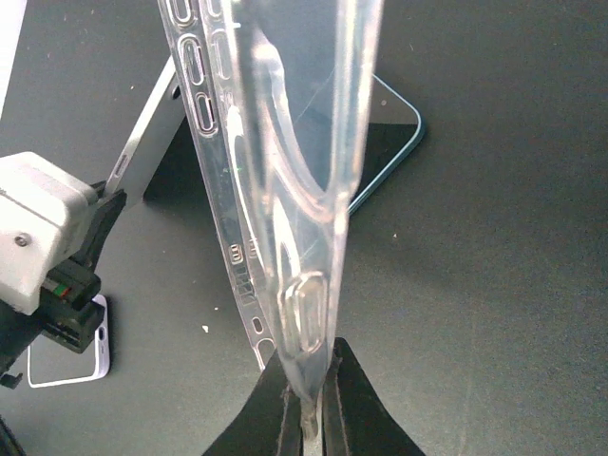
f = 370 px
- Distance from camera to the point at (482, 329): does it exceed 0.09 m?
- yep
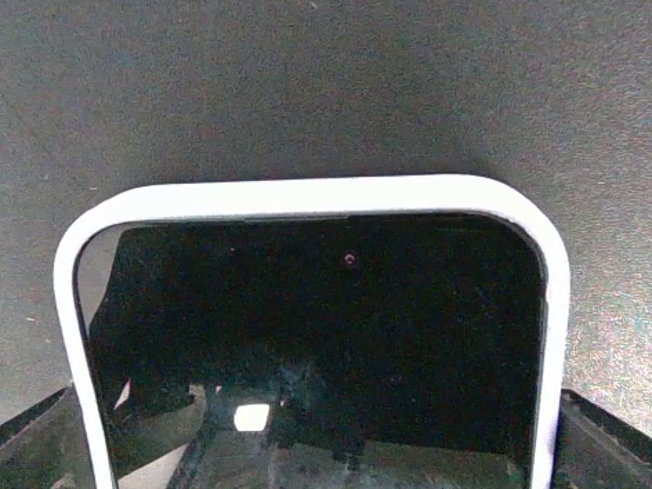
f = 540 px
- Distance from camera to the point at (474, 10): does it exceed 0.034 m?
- yep
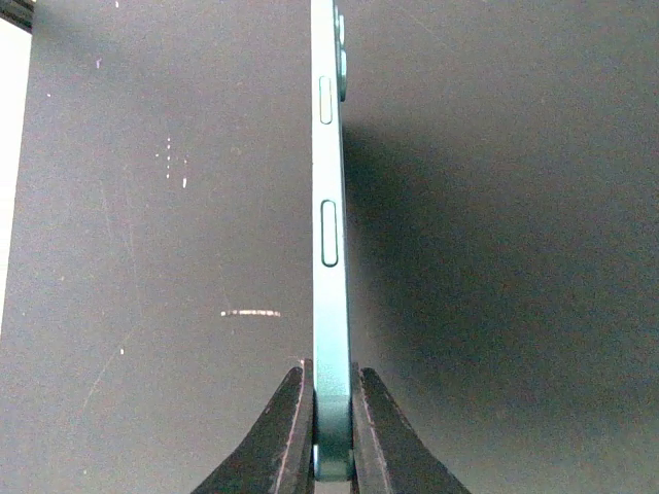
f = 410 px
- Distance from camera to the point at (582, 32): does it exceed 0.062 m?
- yep
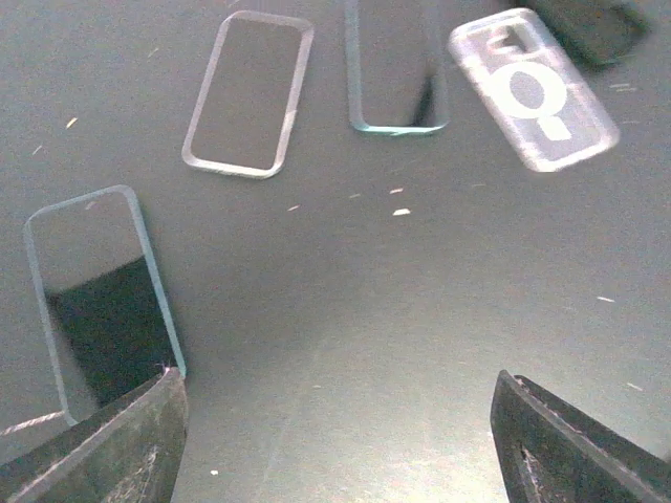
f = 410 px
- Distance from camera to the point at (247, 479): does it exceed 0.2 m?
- yep
